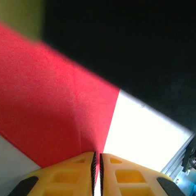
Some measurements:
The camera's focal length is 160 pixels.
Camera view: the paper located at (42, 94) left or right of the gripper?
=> left
